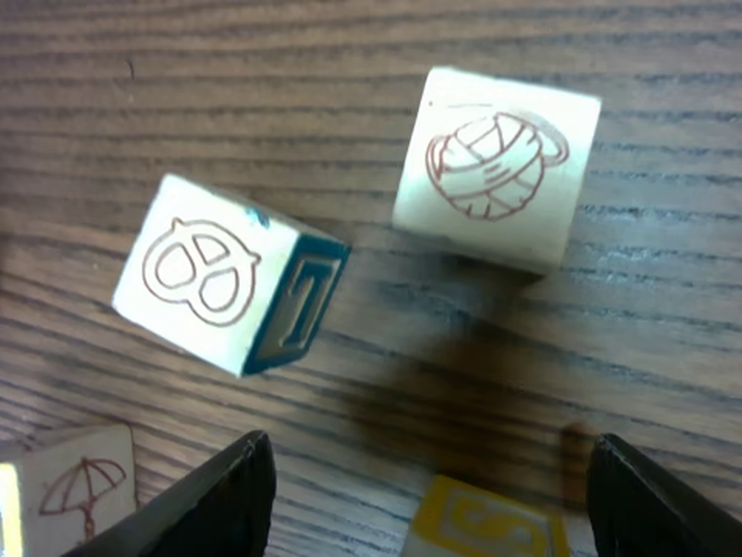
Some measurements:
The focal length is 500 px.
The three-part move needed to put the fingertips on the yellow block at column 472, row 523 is 9 millimetres to the right, 12 millimetres down and 4 millimetres back.
